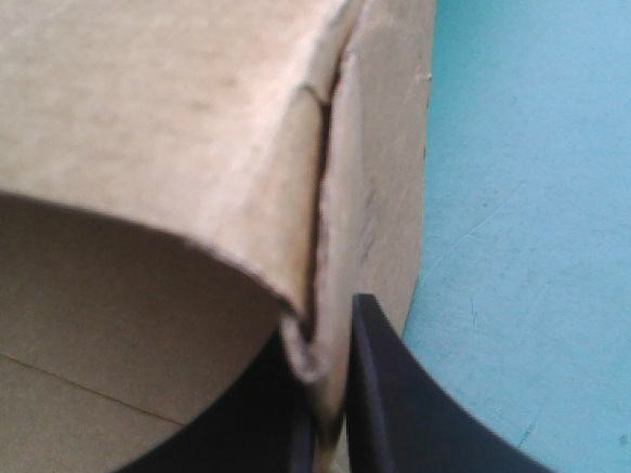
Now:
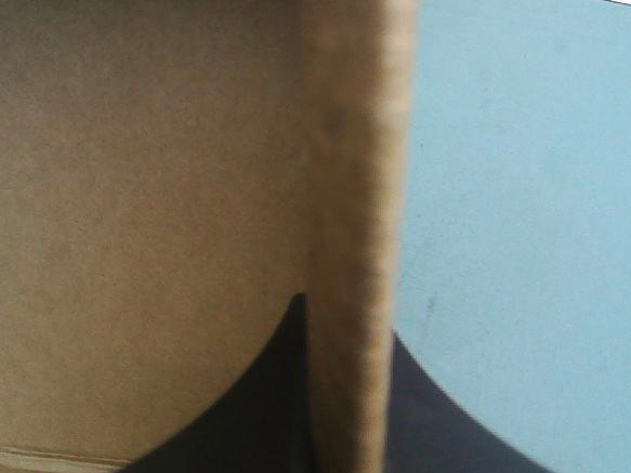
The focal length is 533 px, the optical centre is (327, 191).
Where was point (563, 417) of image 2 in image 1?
out of view
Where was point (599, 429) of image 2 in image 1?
out of view
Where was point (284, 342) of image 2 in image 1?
on the gripper
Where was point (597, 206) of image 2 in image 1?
out of view
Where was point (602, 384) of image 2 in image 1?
out of view
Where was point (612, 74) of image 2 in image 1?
out of view
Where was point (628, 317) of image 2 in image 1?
out of view
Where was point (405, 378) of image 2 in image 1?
on the gripper
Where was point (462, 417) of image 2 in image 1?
on the gripper
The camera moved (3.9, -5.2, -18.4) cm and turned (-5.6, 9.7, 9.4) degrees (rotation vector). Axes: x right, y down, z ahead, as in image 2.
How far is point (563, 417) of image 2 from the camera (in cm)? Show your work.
In image 1: out of view, so can't triangulate
Depth by eye ≈ 40.6 cm
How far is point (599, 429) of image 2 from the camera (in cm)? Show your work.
In image 1: out of view, so can't triangulate
Depth by eye ≈ 40.2 cm
